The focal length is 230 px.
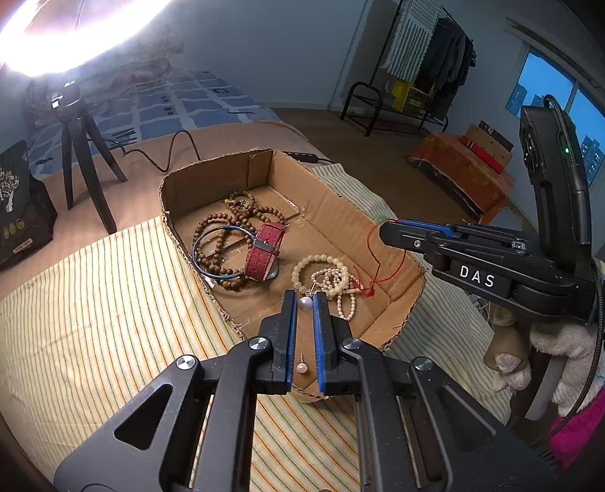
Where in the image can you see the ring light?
[68, 34]

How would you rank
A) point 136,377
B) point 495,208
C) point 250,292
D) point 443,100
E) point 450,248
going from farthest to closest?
point 443,100, point 495,208, point 250,292, point 136,377, point 450,248

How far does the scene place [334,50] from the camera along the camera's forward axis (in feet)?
4.730

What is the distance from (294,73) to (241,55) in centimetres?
47.3

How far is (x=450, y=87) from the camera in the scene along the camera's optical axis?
1.564m

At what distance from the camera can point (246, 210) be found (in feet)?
0.925

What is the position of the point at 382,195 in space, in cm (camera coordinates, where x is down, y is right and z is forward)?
(-21.4, 38.7, 107.4)

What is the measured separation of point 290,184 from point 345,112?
70.20 inches

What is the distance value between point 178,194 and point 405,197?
3.693 ft

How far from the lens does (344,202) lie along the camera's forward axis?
26.4cm

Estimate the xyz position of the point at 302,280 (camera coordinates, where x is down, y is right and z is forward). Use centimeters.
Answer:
(4.4, -0.1, 24.5)

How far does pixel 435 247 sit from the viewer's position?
4.54 inches

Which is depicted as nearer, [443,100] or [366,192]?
[366,192]

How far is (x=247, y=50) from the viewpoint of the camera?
3.766ft

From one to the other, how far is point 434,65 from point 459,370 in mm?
2258

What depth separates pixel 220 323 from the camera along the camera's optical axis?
0.196m

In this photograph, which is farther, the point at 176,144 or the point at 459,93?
the point at 459,93

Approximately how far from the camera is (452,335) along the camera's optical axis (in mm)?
244
